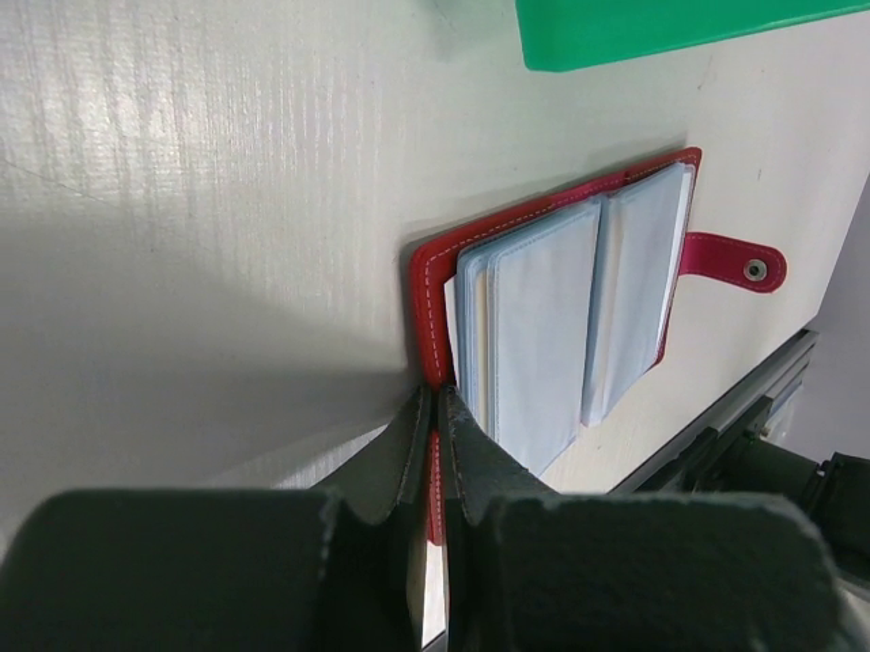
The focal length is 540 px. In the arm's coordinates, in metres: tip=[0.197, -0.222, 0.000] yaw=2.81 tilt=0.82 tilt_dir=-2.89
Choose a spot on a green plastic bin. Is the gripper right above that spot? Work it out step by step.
Green plastic bin: at (568, 34)
Spot straight below the gripper: (423, 389)
Gap right in the image ≈ 0.006 m
Gap up in the image ≈ 0.088 m
Image right, in the arm's axes = (cos(yaw), sin(yaw)) = (cos(2.81), sin(2.81)) = (-0.946, 0.326)
Image up, in the arm's axes = (-sin(yaw), cos(yaw)) = (-0.326, -0.946)
Move = gap right × image right + gap up × image up = 0.006 × (-0.946, 0.326) + 0.088 × (-0.326, -0.946) = (-0.034, -0.081) m
Goal = tip + move = (0.197, -0.222) + (-0.034, -0.081) = (0.163, -0.303) m
Length of the move = √((-0.034)² + (-0.081)²) = 0.088 m
Lined up (within 0.02 m)? 0.088 ≥ 0.02, so no
